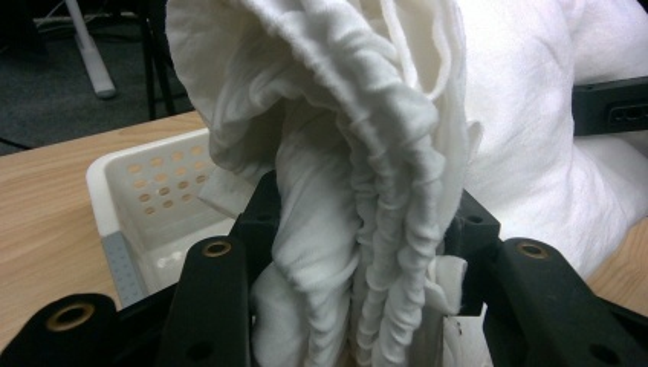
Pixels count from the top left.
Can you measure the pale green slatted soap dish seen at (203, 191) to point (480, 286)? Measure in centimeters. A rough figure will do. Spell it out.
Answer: Pale green slatted soap dish not found
Locate the white perforated basket with one point.
Answer: (145, 190)
